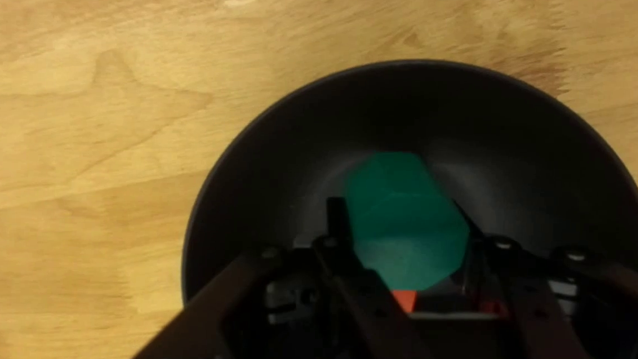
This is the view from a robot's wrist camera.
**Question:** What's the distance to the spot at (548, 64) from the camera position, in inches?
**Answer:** About 7.4 in from the camera.

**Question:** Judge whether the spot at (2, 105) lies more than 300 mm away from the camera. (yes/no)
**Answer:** No

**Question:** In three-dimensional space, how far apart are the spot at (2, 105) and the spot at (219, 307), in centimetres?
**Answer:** About 21.4 cm.

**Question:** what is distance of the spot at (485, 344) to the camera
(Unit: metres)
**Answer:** Roughly 0.088 m.

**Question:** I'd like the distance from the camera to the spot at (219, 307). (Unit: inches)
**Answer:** It's about 3.8 in away.

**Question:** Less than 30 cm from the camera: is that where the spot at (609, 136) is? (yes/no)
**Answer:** Yes

